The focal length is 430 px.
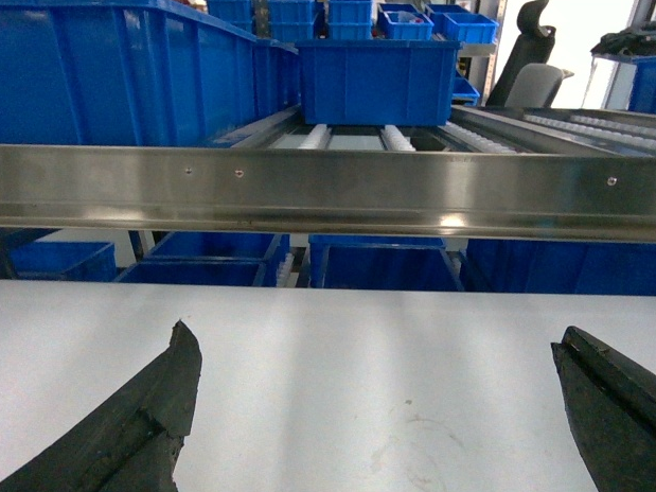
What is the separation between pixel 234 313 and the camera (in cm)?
52.3

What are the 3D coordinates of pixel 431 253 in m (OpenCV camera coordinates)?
(0.304, 0.023, 1.243)

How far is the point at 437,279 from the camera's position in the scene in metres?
1.21

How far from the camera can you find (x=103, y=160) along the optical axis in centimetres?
47.9

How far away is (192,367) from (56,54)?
485 millimetres

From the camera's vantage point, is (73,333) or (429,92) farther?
(429,92)

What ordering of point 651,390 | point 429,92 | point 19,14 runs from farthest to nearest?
1. point 429,92
2. point 19,14
3. point 651,390

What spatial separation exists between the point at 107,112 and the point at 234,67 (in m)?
0.32

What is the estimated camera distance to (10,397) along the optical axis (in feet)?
1.36

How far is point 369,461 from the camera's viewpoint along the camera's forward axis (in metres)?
0.35

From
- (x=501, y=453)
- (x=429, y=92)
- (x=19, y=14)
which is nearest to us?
(x=501, y=453)

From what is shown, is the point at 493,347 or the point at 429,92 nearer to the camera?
the point at 493,347

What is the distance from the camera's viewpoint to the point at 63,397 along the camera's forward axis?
1.358 ft

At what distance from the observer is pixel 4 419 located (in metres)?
0.39

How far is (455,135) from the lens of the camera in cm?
85.3

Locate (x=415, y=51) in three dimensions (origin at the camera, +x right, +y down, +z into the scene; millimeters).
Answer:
(182, -403, 882)

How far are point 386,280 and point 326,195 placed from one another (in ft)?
2.70

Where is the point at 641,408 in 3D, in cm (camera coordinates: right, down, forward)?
(5.6, 2.9, 7.4)

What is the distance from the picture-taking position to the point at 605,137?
87.6 centimetres

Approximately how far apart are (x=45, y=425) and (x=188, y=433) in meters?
0.38

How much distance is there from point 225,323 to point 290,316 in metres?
0.08

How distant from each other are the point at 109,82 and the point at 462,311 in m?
0.48

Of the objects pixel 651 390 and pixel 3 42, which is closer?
pixel 651 390
